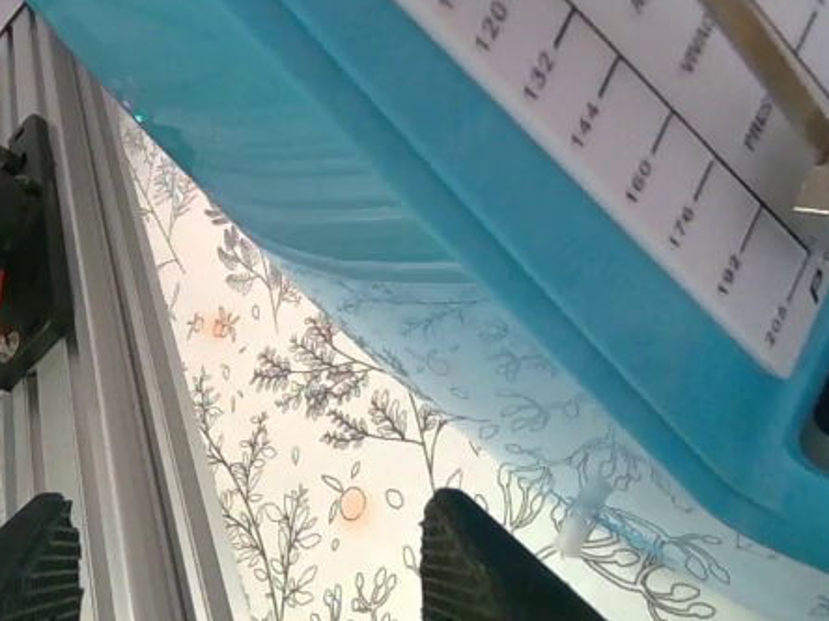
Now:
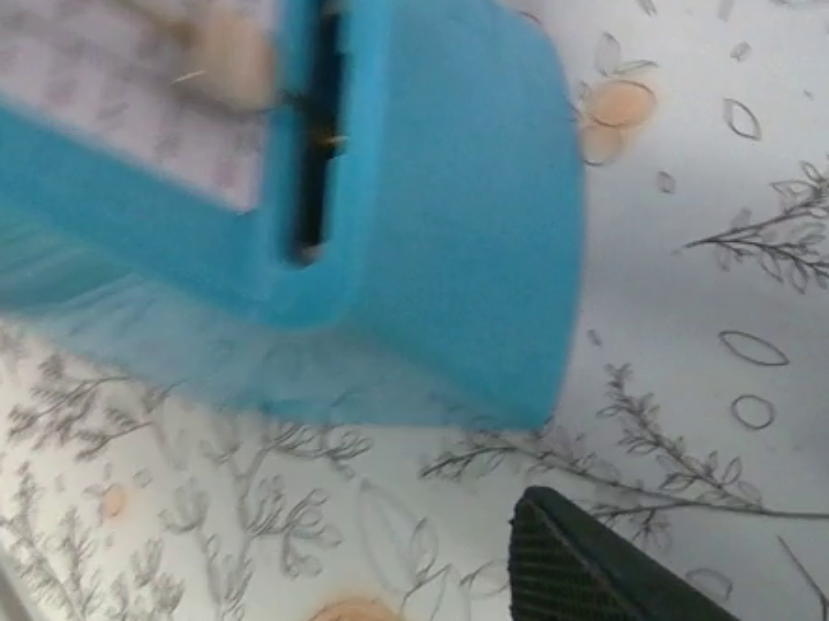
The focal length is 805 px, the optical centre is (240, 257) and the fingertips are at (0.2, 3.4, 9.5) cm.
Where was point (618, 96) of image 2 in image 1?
out of view
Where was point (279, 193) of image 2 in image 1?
[817, 359]
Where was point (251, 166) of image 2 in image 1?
[801, 320]
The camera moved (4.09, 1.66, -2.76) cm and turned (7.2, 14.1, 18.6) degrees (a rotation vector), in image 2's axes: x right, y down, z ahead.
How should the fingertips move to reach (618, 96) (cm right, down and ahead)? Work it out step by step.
Match in image 1: out of view, so can't triangulate
Depth ≈ 17.3 cm
Right of the camera = (x − centre x) × depth ÷ focal length = (618 − 240) × 17.3 ÷ 805 = 8.1 cm
Down from the camera = (y − centre y) × depth ÷ focal length = (96 − 257) × 17.3 ÷ 805 = -3.5 cm
From the fingertips = (right, down, depth) − fingertips = (8.1, -3.5, 17.3) − (0.2, 3.4, 9.5) = (7.9, -6.9, 7.8) cm
Between the fingers? no
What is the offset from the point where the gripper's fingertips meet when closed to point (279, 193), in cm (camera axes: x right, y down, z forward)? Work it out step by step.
Match in image 1: (817, 359)
Lens distortion: small
Corrected for the turn = (817, 359) rotated by (-7.2, -14.1, -18.6) degrees = (581, 303)
Parallax in x = 581 − 279 = 302 px
Pixels from centre = 581 − 240 = 341 px
Depth = (focal length × move right − pixels from centre × move ahead) ÷ parallax = (805 × 4.09 − 341 × (-2.76)) ÷ 302 = (3292.45 − (-941.16)) ÷ 302 = 4233.61 ÷ 302 = 14.0 cm
Right of the camera = (x − centre x) × depth ÷ focal length = (279 − 240) × 14.0 ÷ 805 = 0.7 cm
Down from the camera = (y − centre y) × depth ÷ focal length = (193 − 257) × 14.0 ÷ 805 = -1.1 cm
From the fingertips = (right, down, depth) − fingertips = (0.7, -1.1, 14.0) − (0.2, 3.4, 9.5) = (0.5, -4.5, 4.5) cm
Between the fingers? no
